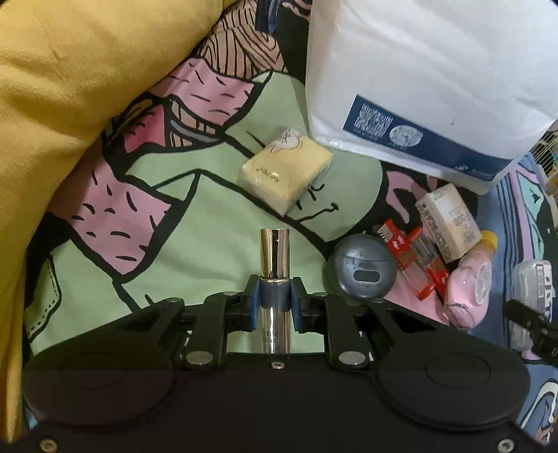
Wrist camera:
If you traced a finger across the picture starting from its left side, would it hit the yellow tissue pack at [284, 174] after the blue label at [436, 148]?
no
Would it be wrong to say the yellow cap at [489, 238] is in the left half of the picture?
yes
If the shiny silver tube at [274, 251] and the yellow cap at [489, 238] were slid sideways until both sat on one line of sight from the camera, which would be hidden behind the other, the yellow cap at [489, 238] or the shiny silver tube at [274, 251]?
the yellow cap
If you convert top-origin pixel y to y-up coordinates using y' = height - y, which has the larger y', the yellow tissue pack at [284, 174] or the shiny silver tube at [274, 251]?
the yellow tissue pack
Would the blue label at [436, 148] appear on the right or left if this photo were shown mirrored?
left
If they were exactly equal in size, which would fill less of the frame: the shiny silver tube at [274, 251] or the blue label at [436, 148]?
the blue label
